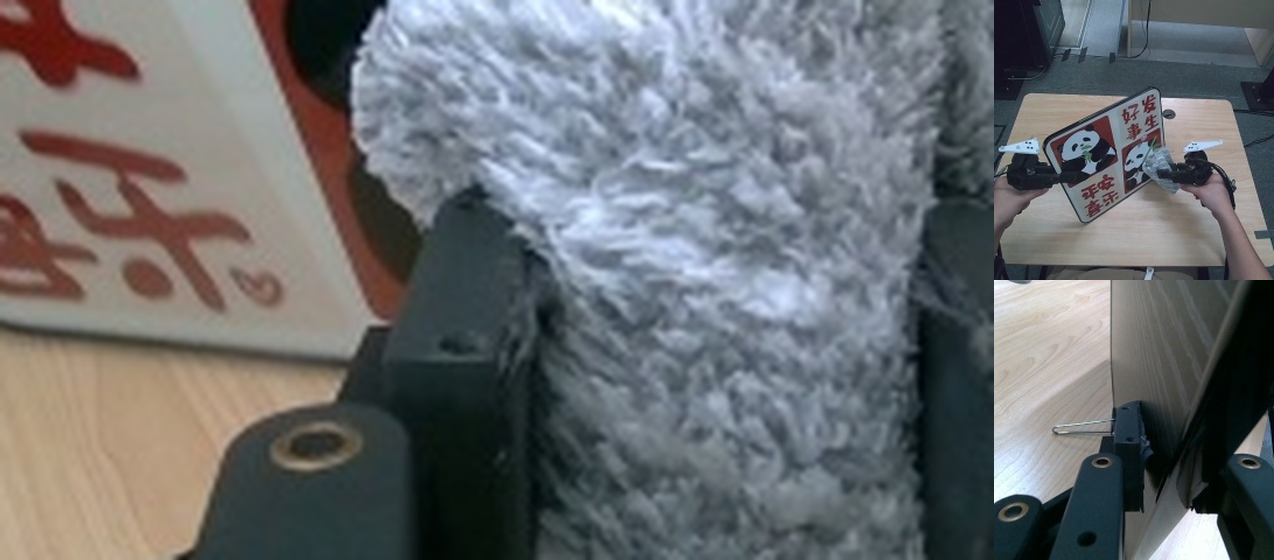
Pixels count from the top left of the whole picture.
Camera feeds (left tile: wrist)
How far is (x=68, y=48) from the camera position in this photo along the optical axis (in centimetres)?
20.2

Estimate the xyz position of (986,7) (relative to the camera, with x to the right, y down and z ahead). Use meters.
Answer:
(0.039, -0.022, 0.083)

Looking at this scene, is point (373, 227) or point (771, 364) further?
point (373, 227)

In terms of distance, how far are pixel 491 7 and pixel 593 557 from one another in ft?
0.143

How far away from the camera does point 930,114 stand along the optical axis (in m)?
0.082

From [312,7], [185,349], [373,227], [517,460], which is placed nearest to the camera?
[517,460]

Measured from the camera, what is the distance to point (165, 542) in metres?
0.248

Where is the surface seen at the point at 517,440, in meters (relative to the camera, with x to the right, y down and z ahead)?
(0.002, 0.011, 0.077)

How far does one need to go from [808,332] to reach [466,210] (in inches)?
1.21

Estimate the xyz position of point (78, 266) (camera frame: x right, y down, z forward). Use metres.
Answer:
(-0.091, -0.003, 0.255)

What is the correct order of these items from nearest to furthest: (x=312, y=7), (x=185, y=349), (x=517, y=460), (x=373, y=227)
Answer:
(x=517, y=460) < (x=312, y=7) < (x=373, y=227) < (x=185, y=349)

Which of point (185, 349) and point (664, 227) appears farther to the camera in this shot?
point (185, 349)

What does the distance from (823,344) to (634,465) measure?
0.055 ft

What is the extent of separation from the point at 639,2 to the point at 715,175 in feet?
0.047

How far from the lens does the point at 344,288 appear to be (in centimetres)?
21.8

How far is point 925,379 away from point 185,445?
0.206 meters

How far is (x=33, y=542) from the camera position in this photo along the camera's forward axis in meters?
0.265

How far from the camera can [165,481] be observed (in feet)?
0.842

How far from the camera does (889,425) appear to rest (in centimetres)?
8.1

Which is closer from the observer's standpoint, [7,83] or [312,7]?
[312,7]

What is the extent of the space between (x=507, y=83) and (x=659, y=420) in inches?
1.12

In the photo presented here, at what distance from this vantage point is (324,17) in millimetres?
169

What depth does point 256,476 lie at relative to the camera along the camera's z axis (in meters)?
0.070
